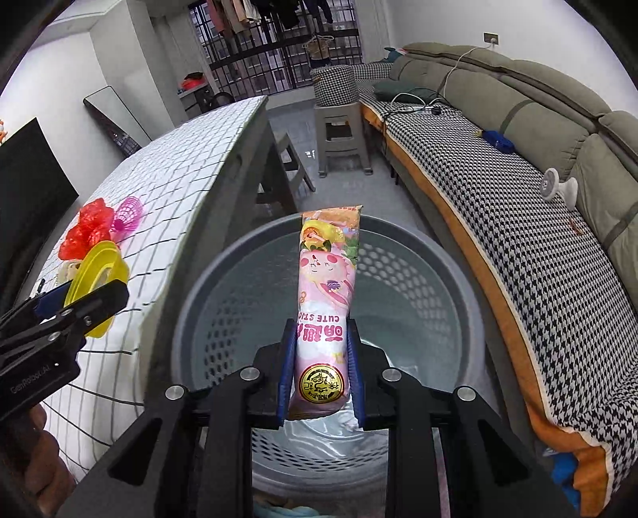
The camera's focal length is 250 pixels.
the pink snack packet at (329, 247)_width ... 0.023 metres
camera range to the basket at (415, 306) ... 0.255 metres
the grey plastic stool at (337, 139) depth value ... 1.421 metres
